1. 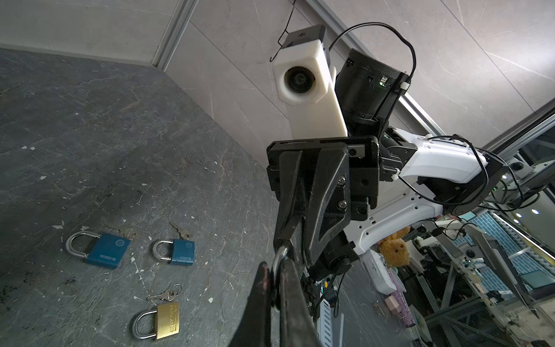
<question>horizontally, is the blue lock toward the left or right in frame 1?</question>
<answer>left</answer>
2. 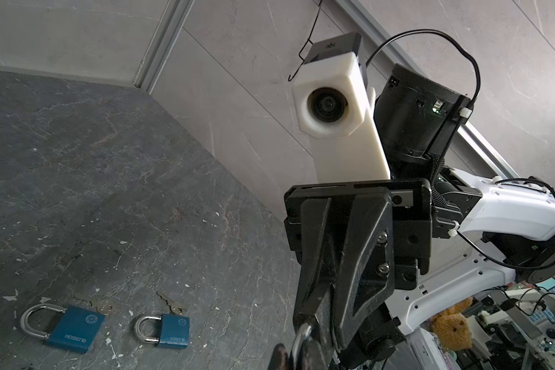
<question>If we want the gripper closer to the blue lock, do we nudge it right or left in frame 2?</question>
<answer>left</answer>
